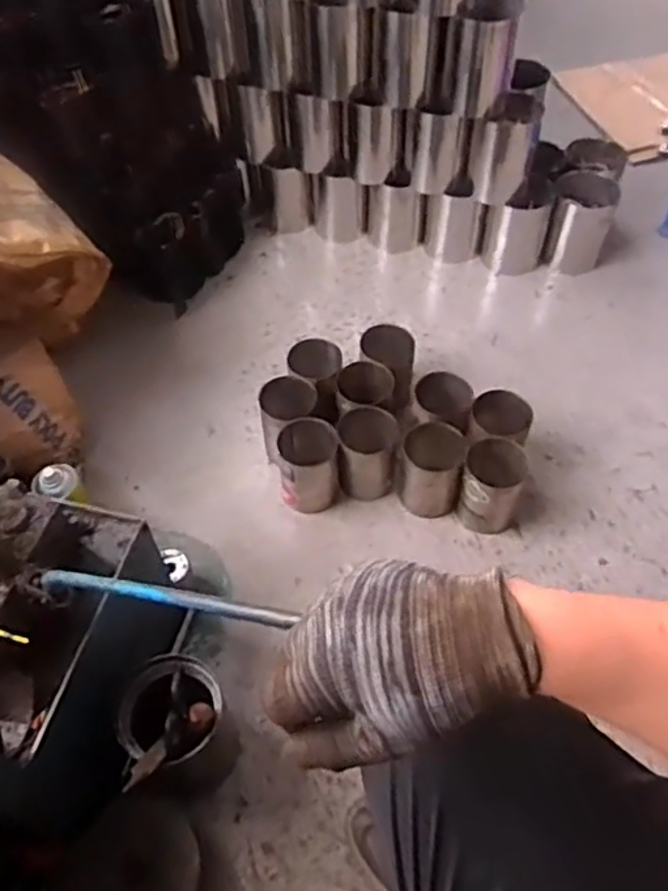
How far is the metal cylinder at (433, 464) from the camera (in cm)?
113.2
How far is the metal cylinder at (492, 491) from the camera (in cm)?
111.2
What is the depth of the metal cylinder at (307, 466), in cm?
114.0
